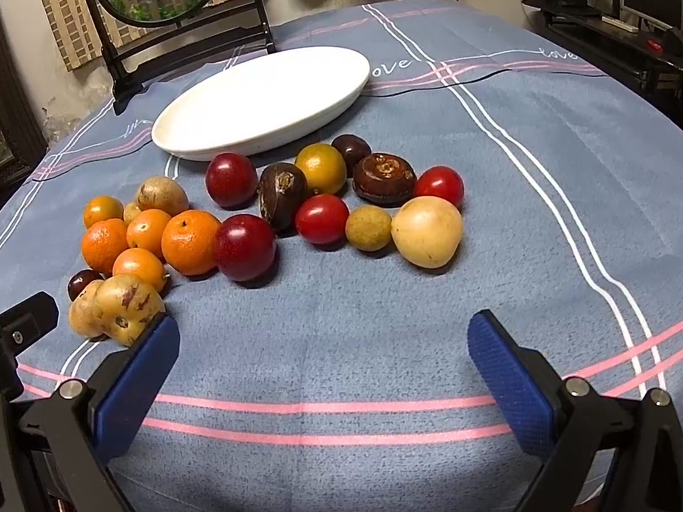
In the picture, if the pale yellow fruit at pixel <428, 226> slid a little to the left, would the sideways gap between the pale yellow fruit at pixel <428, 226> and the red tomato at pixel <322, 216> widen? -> no
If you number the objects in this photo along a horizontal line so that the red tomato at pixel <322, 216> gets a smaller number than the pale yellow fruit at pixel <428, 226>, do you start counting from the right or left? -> left
